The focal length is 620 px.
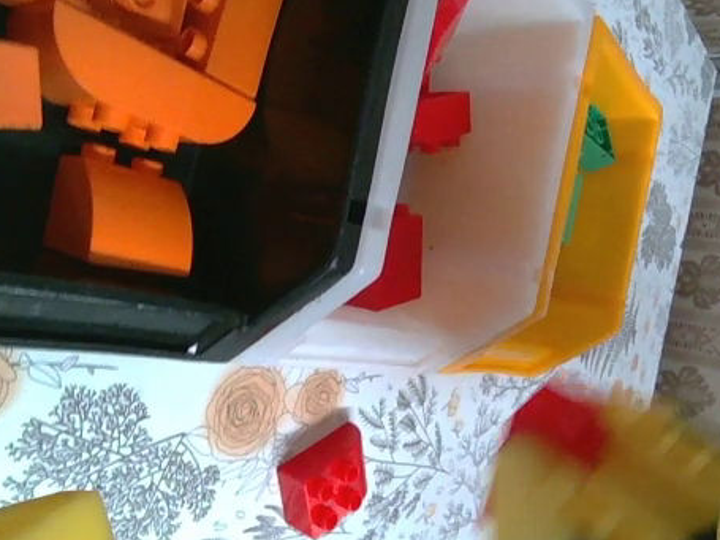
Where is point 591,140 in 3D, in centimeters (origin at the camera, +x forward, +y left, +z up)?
(33.4, -12.8, 7.2)

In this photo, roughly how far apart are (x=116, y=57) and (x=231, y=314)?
7.8 centimetres

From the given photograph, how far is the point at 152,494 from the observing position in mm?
233

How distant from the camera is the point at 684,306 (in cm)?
74.2

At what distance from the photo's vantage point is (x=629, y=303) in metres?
0.591

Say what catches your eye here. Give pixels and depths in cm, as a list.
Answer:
- black container (288,312): 19.2 cm

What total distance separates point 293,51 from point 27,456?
0.153 metres

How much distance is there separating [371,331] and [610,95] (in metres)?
0.201

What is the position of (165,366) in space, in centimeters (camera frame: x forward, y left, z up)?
(23.0, 7.1, -3.6)

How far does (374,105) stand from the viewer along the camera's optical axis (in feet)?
0.588

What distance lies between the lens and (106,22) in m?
0.170

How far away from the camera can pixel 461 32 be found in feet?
0.998

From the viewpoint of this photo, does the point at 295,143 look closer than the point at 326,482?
Yes

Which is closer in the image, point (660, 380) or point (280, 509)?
point (280, 509)

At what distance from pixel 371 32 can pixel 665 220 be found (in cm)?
56.4

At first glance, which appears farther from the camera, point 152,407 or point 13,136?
point 152,407

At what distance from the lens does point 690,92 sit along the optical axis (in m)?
0.647

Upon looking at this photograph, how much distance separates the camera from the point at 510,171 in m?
0.279
